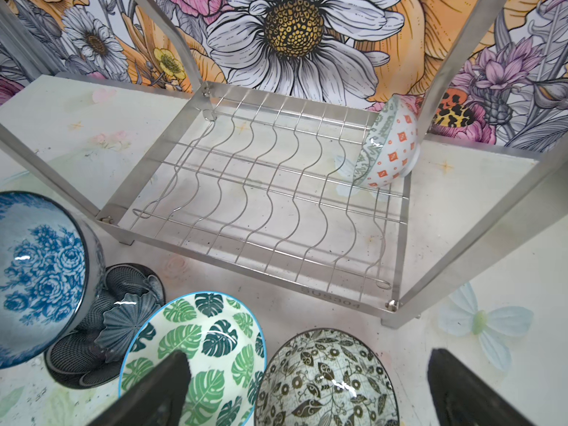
Taking the blue floral bowl at pixel column 33, row 253 as reference, the green-patterned bowl at pixel column 206, row 324 appears on the right side in the photo.
The blue floral bowl at pixel column 33, row 253 is the target; the vertical direction the green-patterned bowl at pixel column 206, row 324 needs to travel in the image is up.
